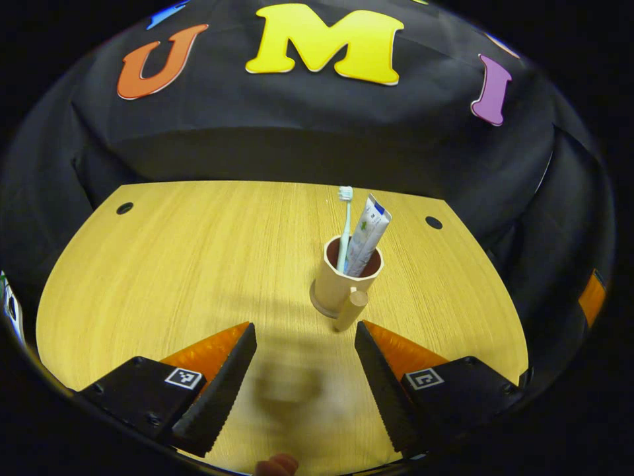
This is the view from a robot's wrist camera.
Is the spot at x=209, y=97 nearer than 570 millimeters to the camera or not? Yep.
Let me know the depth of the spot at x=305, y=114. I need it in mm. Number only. 349
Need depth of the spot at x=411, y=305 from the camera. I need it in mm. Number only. 296
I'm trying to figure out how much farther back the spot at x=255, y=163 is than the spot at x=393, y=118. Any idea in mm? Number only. 79
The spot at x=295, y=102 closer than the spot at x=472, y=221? Yep.
